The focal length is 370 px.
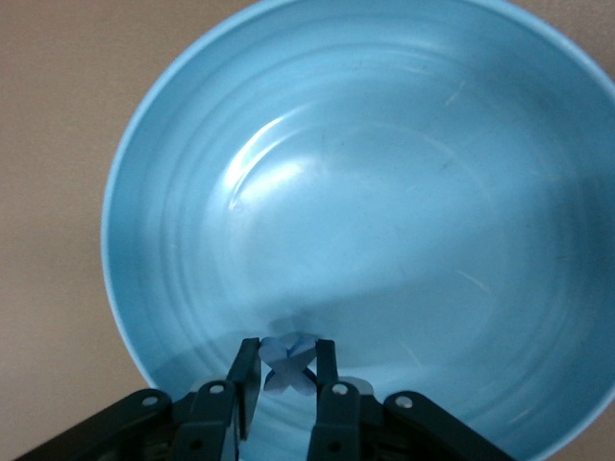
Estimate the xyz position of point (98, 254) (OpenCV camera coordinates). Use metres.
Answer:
(-0.101, 0.009, 0.176)

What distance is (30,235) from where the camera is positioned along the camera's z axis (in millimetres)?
178

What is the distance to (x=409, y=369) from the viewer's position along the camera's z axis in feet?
0.539

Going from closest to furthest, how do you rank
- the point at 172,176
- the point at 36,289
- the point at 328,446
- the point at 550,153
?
the point at 328,446
the point at 550,153
the point at 172,176
the point at 36,289

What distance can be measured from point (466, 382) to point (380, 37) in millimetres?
143

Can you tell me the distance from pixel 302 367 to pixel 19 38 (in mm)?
178

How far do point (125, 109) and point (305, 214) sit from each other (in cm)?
8.8

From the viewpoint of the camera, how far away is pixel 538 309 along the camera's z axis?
147 mm

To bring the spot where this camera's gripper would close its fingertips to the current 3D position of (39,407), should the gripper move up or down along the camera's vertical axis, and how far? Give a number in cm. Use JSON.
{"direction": "down", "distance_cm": 3.4}

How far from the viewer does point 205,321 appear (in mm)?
169

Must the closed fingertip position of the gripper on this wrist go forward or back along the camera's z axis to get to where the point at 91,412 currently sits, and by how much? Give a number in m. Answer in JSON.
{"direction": "forward", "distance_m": 0.038}

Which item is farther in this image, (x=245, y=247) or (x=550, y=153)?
(x=245, y=247)

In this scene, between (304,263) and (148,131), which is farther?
(304,263)

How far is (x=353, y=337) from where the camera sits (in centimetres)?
16.4

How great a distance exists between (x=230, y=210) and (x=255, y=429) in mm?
102

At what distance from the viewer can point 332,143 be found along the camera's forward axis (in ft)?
0.475

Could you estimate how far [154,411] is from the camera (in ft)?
0.346

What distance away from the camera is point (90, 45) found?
15.1cm

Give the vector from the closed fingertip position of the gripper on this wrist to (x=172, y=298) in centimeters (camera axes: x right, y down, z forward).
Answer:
(-5.1, -3.4, 0.0)

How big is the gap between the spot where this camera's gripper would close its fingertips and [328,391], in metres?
0.051

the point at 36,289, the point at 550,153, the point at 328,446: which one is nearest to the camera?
the point at 328,446

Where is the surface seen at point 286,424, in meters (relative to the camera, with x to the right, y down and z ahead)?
(-0.011, 0.090, 0.175)

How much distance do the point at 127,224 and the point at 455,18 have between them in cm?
13.7

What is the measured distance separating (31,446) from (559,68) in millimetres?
309

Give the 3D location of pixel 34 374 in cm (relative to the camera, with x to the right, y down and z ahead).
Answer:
(-15.0, 7.6, 20.0)

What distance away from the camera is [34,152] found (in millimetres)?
166

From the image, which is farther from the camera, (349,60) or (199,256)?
(199,256)
